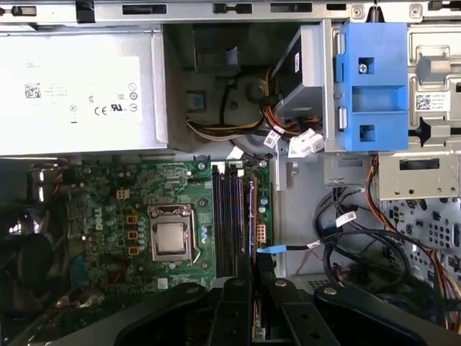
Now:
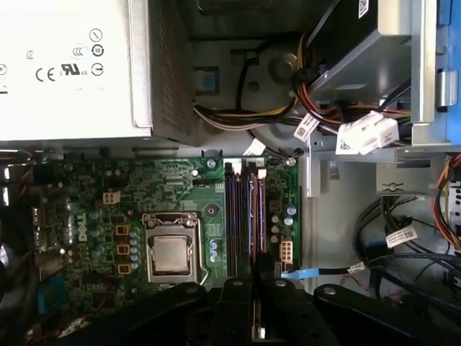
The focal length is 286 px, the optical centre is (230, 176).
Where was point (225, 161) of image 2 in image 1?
[212, 163]
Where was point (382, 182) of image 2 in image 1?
[328, 177]
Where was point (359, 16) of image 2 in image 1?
[295, 71]
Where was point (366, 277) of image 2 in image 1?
[322, 250]
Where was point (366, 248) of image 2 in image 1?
[323, 229]
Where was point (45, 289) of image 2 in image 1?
[71, 267]
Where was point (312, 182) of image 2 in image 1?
[280, 179]
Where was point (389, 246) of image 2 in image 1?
[337, 225]
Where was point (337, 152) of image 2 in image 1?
[289, 156]
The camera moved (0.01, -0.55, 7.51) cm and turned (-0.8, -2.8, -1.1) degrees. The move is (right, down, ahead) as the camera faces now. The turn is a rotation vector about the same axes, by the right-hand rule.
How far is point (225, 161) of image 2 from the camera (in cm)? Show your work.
In image 1: (212, 163)
Lens distortion: small
With the camera's turn undone = (212, 163) rotated by (0.8, 2.8, 1.1) degrees = (226, 159)
Shift in y = 159 - 161 = -2 px, too small to triangulate
Depth ≈ 26.1 cm
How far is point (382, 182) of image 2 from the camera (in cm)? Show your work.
In image 1: (328, 177)
Lens distortion: small
With the camera's turn undone = (328, 177) rotated by (0.8, 2.8, 1.1) degrees = (344, 175)
Shift in x = 344 - 382 = -38 px
Pixels from centre = 344 - 230 = 114 px
Depth = (focal length · move right - pixels from centre · move ahead) / shift = (286 · 0.01 - 114 · 7.51) / (-38) = (2.86 - 856.14) / (-38) = -853.28 / (-38) = 22.5 cm
